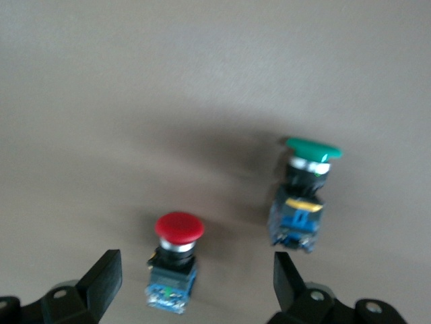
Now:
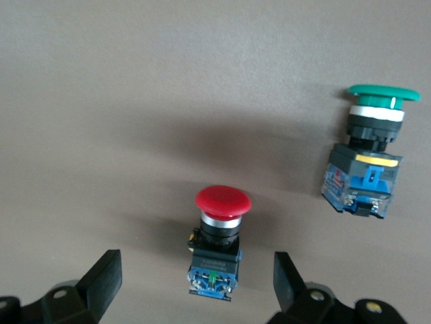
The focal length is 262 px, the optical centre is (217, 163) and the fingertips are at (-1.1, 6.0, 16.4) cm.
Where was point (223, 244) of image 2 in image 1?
[177, 265]
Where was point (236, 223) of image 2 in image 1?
[189, 247]
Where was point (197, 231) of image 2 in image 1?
[158, 250]
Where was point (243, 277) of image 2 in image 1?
[195, 291]
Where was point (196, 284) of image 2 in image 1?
[153, 298]
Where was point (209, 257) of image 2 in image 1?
[165, 275]
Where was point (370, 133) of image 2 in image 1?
[300, 182]
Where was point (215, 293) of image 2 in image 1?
[168, 306]
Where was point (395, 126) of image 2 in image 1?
[321, 177]
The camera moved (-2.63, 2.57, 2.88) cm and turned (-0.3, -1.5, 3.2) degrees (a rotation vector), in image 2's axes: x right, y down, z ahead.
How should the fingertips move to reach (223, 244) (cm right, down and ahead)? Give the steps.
In image 1: (177, 265)
Lens distortion: small
With the camera's turn undone = (177, 265) rotated by (0.3, 1.5, -3.2) degrees = (190, 265)
Disparity in x = 190 - 223 = -33 px
Pixels from centre = 190 - 217 = -27 px
Depth = (focal length * move right - pixels from centre * move ahead) / disparity = (262 * (-2.63) - (-27) * 2.88) / (-33) = (-689.06 - (-77.76)) / (-33) = -611.3 / (-33) = 18.5 cm
Right of the camera = (x - centre x) * depth / focal length = (223 - 217) * 18.5 / 262 = 0.4 cm
Down from the camera = (y - centre y) * depth / focal length = (244 - 163) * 18.5 / 262 = 5.7 cm
From the fingertips = (right, down, depth) - fingertips = (0.4, 5.7, 18.5) - (-1.1, 6.0, 16.4) = (1.5, -0.3, 2.1) cm
Between the fingers? no
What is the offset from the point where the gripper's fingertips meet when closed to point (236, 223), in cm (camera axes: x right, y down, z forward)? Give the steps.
In image 1: (189, 247)
Lens distortion: small
With the camera's turn undone = (189, 247) rotated by (0.3, 1.5, -3.2) degrees = (201, 247)
Disparity in x = 201 - 236 = -35 px
Pixels from centre = 201 - 217 = -16 px
Depth = (focal length * move right - pixels from centre * move ahead) / disparity = (262 * (-2.63) - (-16) * 2.88) / (-35) = (-689.06 - (-46.08)) / (-35) = -642.98 / (-35) = 18.4 cm
Right of the camera = (x - centre x) * depth / focal length = (236 - 217) * 18.4 / 262 = 1.3 cm
Down from the camera = (y - centre y) * depth / focal length = (223 - 163) * 18.4 / 262 = 4.2 cm
From the fingertips = (right, down, depth) - fingertips = (1.3, 4.2, 18.4) - (-1.1, 6.0, 16.4) = (2.4, -1.8, 2.0) cm
Between the fingers? no
